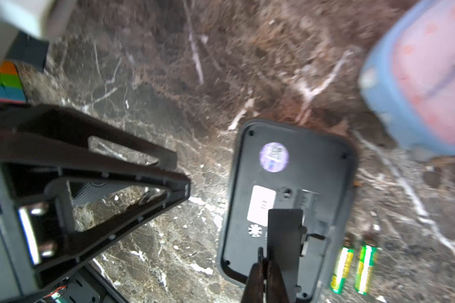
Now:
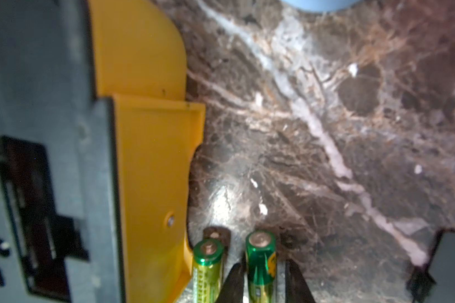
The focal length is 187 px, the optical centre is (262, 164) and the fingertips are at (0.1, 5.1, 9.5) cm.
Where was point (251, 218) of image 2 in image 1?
[369, 231]
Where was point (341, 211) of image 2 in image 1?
[420, 232]
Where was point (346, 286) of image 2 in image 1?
[421, 276]
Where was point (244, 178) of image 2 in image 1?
[367, 210]
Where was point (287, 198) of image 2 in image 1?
[390, 223]
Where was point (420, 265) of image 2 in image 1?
out of view
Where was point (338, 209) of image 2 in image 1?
[418, 231]
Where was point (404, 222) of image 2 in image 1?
out of view
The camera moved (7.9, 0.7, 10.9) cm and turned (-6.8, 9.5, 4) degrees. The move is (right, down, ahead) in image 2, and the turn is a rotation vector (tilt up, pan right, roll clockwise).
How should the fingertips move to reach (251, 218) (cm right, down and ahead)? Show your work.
In image 1: (369, 231)
Lens distortion: small
Without the rotation = (369, 231) rotated by (6.8, -9.5, -4) degrees = (332, 197)
Disparity in x = 332 - 251 = 81 px
Pixels from centre = 332 - 262 = 70 px
Depth = (focal length · move right - pixels from centre · move ahead) / disparity = (187 · 7.9 - 70 · 10.9) / 81 = (1477.3 - 763) / 81 = 714.3 / 81 = 8.8 cm
Right of the camera ≈ -0.5 cm
Down from the camera ≈ 2.4 cm
Offset = (right, down, depth) - fingertips = (-0.5, 2.4, 8.8) - (0.1, 5.1, 9.5) = (-0.6, -2.7, -0.7) cm
Would closing now pinch that exact spot? no
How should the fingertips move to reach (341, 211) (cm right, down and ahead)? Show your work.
In image 1: (420, 232)
Lens distortion: small
Without the rotation = (420, 232) rotated by (6.8, -9.5, -4) degrees = (372, 193)
Disparity in x = 372 - 341 = 31 px
Pixels from centre = 372 - 262 = 110 px
Depth = (focal length · move right - pixels from centre · move ahead) / disparity = (187 · 7.9 - 110 · 10.9) / 31 = (1477.3 - 1199) / 31 = 278.3 / 31 = 9.0 cm
Right of the camera ≈ 3.8 cm
Down from the camera ≈ 2.1 cm
Offset = (right, down, depth) - fingertips = (3.8, 2.1, 9.0) - (0.1, 5.1, 9.5) = (3.7, -3.0, -0.5) cm
Would closing now pinch that exact spot? no
